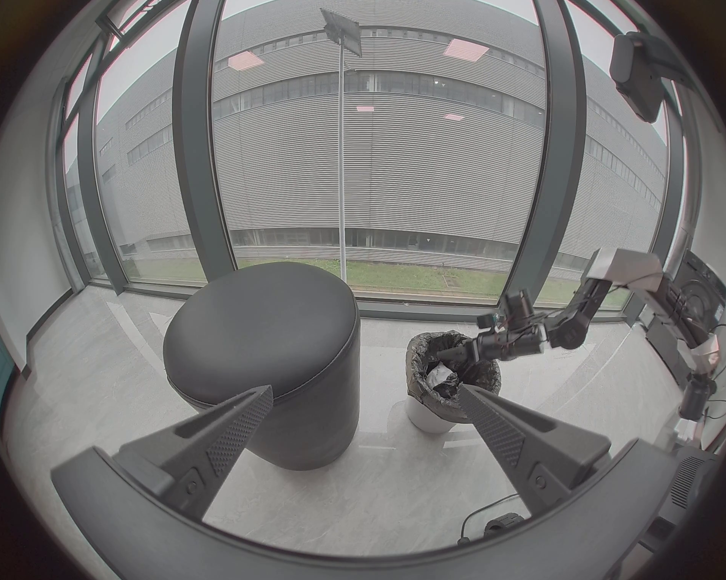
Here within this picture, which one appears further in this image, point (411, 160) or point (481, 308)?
point (481, 308)

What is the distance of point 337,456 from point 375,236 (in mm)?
766

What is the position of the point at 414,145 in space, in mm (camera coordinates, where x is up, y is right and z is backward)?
(521, 186, -600)

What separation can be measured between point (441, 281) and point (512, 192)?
50.1 centimetres

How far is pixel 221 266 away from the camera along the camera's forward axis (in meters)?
0.82

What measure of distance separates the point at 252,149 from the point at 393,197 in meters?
0.60

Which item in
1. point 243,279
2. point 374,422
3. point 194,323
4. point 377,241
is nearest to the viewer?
point 194,323

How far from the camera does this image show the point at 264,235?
2.724 feet

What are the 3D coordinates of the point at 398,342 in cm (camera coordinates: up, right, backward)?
(-22.1, 14.9, -80.1)

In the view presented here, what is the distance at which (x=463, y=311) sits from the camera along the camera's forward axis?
91.1 cm

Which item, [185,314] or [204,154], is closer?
[185,314]

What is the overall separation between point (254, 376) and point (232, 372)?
27mm

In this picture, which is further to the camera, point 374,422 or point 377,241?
point 377,241

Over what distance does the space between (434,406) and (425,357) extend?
12.6cm

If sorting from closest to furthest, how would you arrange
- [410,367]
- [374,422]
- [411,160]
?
1. [410,367]
2. [374,422]
3. [411,160]

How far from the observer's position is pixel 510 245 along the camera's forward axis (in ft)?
2.49

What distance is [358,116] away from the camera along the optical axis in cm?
56.0

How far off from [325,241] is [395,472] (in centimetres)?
84.6

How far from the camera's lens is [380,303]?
0.95 meters

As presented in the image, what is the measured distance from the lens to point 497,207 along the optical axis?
680mm

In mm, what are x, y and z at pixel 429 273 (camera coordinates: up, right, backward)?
(73, 303, -870)

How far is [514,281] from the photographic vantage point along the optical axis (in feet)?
2.64

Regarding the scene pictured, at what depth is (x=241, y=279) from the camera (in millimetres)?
327
